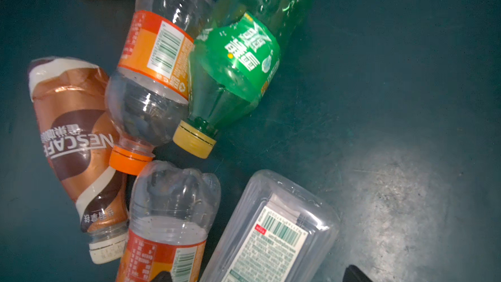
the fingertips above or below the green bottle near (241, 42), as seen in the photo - below
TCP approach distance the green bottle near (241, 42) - 8 cm
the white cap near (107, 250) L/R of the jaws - left
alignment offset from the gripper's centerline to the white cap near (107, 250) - 12 cm to the left; 4 cm down
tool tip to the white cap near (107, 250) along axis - 5 cm
